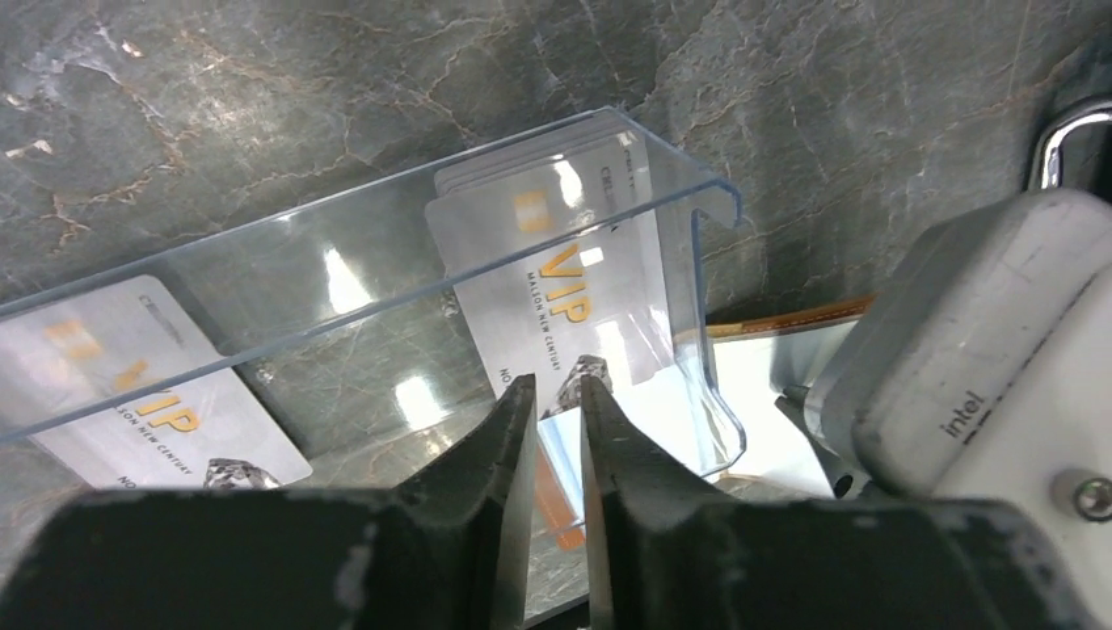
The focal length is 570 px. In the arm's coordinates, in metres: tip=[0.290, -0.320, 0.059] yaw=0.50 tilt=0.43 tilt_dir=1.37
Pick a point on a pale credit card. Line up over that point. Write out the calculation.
Pale credit card: pixel (105, 341)
Spot straight below the gripper: (518, 301)
Offset right in the image: about -0.117 m
Offset up in the image: about 0.006 m (as if seen from straight overhead; perspective puts the point's pixel below the landing spot)
Image right, in the arm's axes = (cos(yaw), sin(yaw)) = (cos(0.50), sin(0.50)) = (0.878, 0.479)
Image up, in the arm's axes = (-sin(yaw), cos(yaw)) = (-0.479, 0.878)
Move = offset right * image right + offset up * image up = -0.117 * (0.878, 0.479) + 0.006 * (-0.479, 0.878) = (-0.106, -0.051) m
Goal = tip + move = (0.290, -0.320) + (-0.106, -0.051) = (0.184, -0.371) m
Length of the move = sqrt((-0.106)^2 + (-0.051)^2) = 0.118 m
Already lined up (within 0.02 m)? 0.118 >= 0.02, so no
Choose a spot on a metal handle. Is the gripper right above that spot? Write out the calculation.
Metal handle: pixel (1078, 112)
Spot straight below the gripper: (518, 301)
Offset right in the image: about 0.206 m
Offset up in the image: about 0.050 m
Image right, in the arm's axes = (cos(yaw), sin(yaw)) = (cos(0.50), sin(0.50)) = (0.878, 0.479)
Image up, in the arm's axes = (-sin(yaw), cos(yaw)) = (-0.479, 0.878)
Move = offset right * image right + offset up * image up = 0.206 * (0.878, 0.479) + 0.050 * (-0.479, 0.878) = (0.157, 0.143) m
Goal = tip + move = (0.290, -0.320) + (0.157, 0.143) = (0.447, -0.177) m
Length of the move = sqrt(0.157^2 + 0.143^2) = 0.212 m
Lined up (within 0.02 m)? 0.212 >= 0.02, so no
